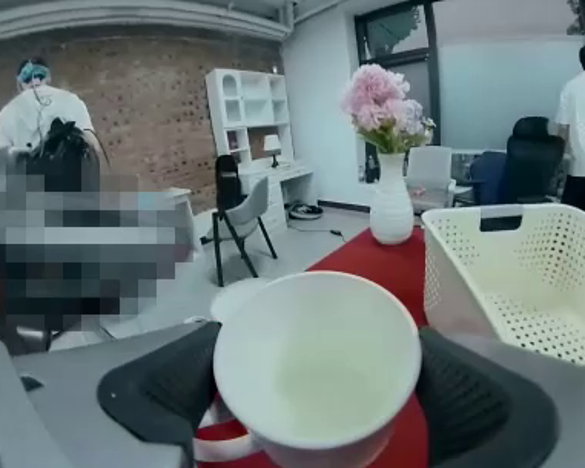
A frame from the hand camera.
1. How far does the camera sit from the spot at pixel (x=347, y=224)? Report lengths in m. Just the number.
2.6
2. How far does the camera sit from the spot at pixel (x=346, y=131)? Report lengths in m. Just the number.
2.6
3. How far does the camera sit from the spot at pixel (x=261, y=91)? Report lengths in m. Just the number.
2.6
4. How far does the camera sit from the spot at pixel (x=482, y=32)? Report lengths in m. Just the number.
1.4
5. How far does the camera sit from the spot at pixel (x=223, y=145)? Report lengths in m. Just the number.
2.5
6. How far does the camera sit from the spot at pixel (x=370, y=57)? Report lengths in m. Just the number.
2.3
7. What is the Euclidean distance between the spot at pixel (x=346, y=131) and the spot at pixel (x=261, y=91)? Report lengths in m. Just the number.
1.2
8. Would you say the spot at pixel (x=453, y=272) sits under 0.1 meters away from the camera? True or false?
false
